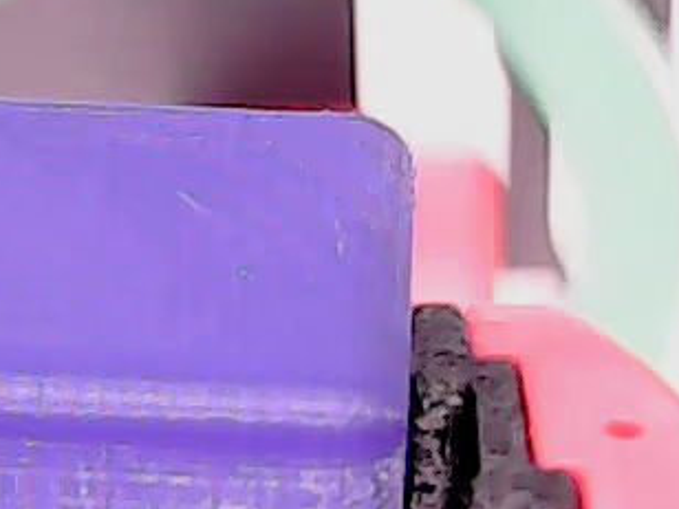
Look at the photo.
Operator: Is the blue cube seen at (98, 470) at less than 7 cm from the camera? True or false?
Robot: False
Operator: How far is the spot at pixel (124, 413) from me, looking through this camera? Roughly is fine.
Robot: Approximately 9 cm
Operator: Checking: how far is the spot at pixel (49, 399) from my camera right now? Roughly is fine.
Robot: Approximately 9 cm
